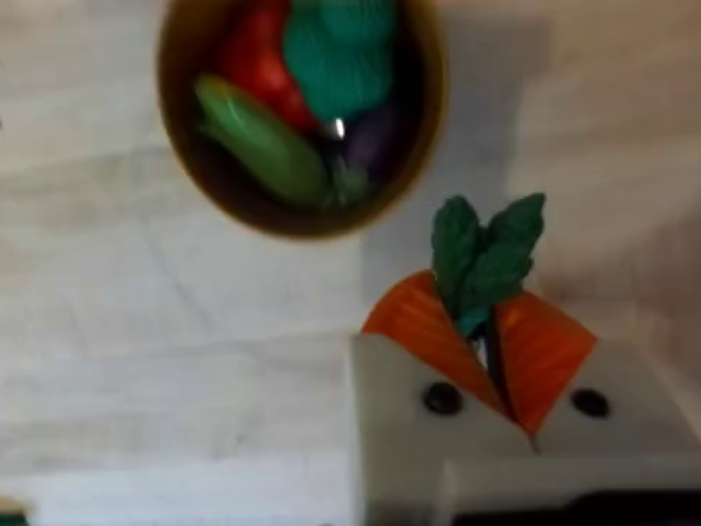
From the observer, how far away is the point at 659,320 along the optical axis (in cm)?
36.3

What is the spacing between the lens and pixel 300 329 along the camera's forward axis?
0.384 meters

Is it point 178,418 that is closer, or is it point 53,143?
point 53,143

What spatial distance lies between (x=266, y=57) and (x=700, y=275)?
1.001ft

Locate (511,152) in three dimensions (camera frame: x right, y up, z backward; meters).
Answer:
(0.103, 0.071, -0.345)

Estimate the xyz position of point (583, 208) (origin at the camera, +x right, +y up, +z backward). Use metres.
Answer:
(0.151, 0.035, -0.350)

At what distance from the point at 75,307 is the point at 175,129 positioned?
20.5 cm

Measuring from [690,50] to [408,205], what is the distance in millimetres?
187

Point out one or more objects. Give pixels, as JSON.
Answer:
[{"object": "vegetable", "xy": [482, 263]}]

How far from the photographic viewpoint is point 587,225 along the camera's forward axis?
353mm

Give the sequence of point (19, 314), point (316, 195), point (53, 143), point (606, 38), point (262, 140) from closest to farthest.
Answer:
point (262, 140), point (316, 195), point (606, 38), point (53, 143), point (19, 314)

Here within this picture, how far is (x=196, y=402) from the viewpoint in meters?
0.403

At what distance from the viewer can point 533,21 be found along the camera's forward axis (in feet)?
1.063

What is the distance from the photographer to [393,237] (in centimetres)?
36.4

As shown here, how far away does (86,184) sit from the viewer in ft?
1.217

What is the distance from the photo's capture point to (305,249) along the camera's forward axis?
37.0 cm

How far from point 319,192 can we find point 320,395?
0.168 meters

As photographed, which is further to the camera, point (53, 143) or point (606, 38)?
point (53, 143)
